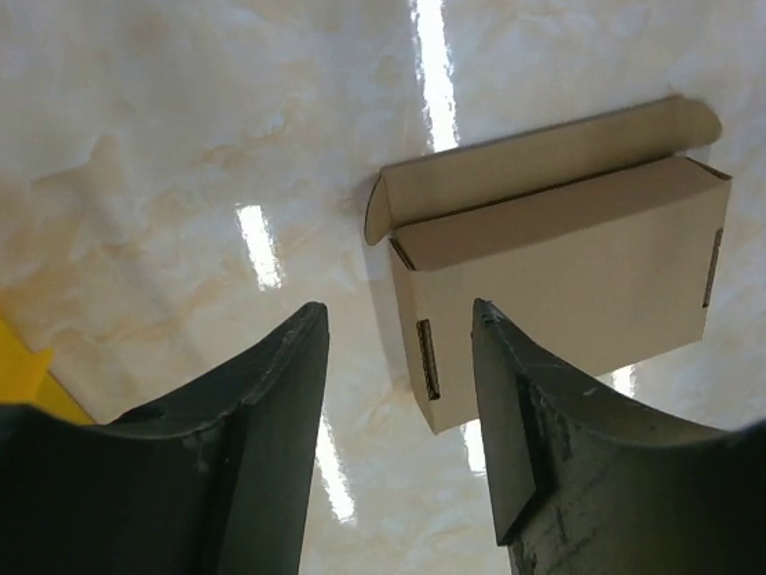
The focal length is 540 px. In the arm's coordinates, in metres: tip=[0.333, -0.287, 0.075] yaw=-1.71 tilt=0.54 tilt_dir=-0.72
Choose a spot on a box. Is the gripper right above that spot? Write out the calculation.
Box: pixel (577, 224)
Where the gripper would land: (350, 235)
Offset right in the picture: about 0.078 m
Offset up in the picture: about 0.006 m
Picture right, in the arm's axes = (cos(yaw), sin(yaw)) = (cos(-1.71), sin(-1.71)) = (-0.139, -0.990)
Picture up, in the arm's axes = (-sin(yaw), cos(yaw)) = (0.990, -0.139)
Move = offset right * picture right + offset up * picture up = 0.078 * (-0.139, -0.990) + 0.006 * (0.990, -0.139) = (-0.005, -0.078) m
Goal = tip + move = (0.333, -0.287) + (-0.005, -0.078) = (0.328, -0.365) m
Distance to move = sqrt((-0.005)^2 + (-0.078)^2) = 0.078 m
Lined up (within 0.02 m)? 0.078 >= 0.02, so no
